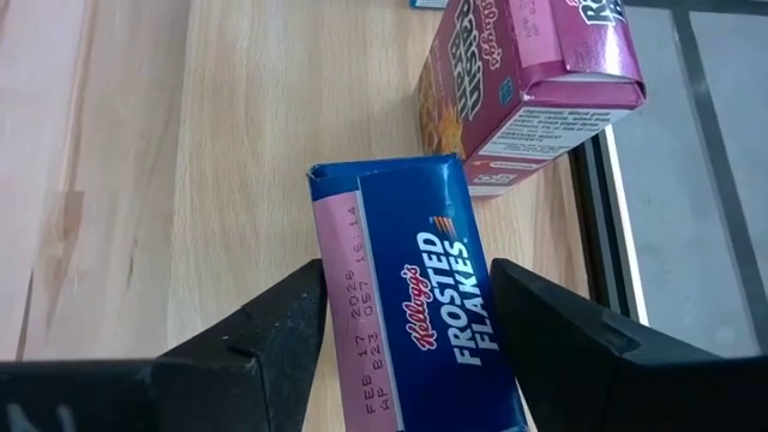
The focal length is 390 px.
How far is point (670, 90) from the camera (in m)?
1.35
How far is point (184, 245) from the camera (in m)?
0.21
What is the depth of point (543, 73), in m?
0.11
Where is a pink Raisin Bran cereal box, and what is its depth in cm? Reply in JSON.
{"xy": [532, 79], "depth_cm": 11.3}
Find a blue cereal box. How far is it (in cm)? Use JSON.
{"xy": [425, 371], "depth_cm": 8.7}
